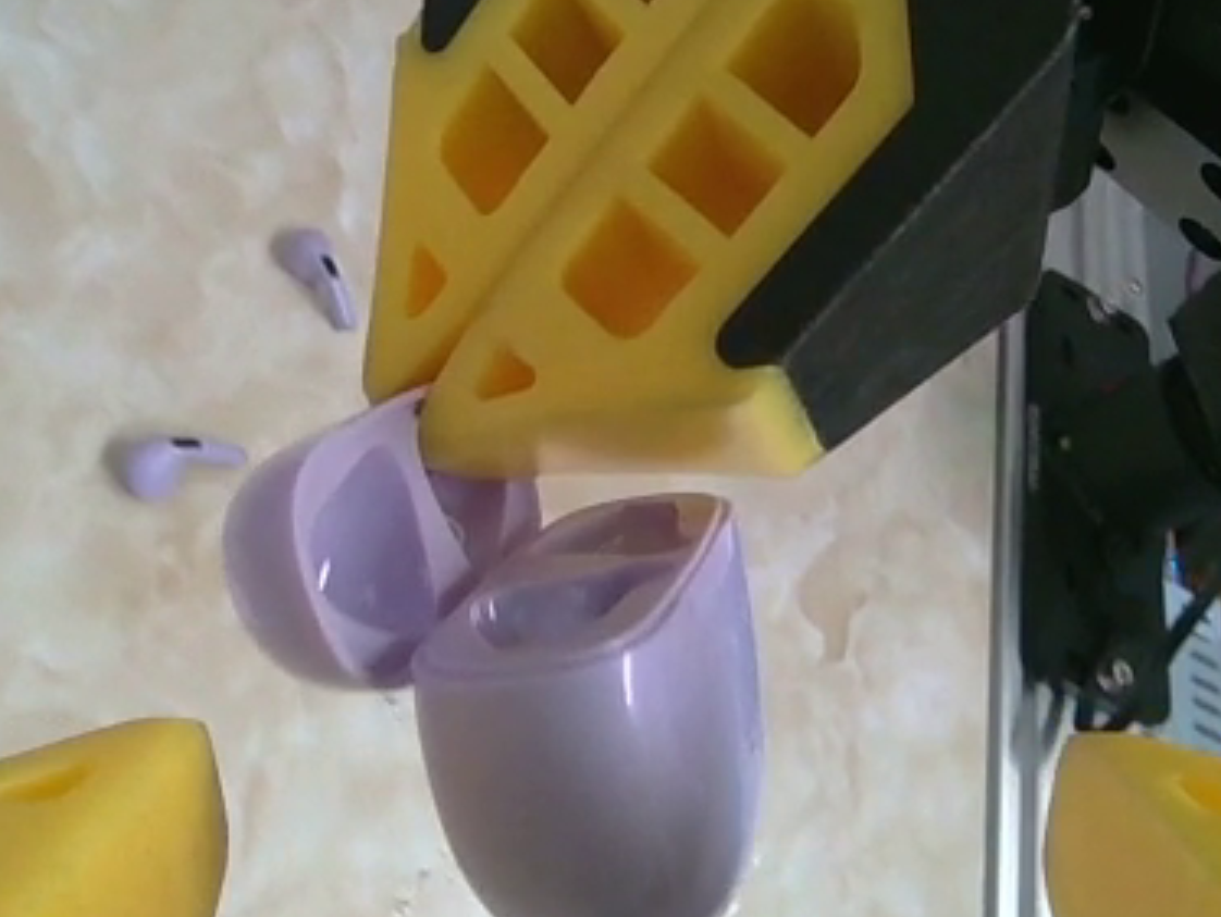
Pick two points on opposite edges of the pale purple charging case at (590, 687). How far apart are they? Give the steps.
Physical span: about 4.8 cm
Edges: (358, 417), (746, 867)
Span in pixels = sqrt((746 - 358)^2 + (867 - 417)^2) = 594 px
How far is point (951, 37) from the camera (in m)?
0.097
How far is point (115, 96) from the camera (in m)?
0.388
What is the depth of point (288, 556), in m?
0.095
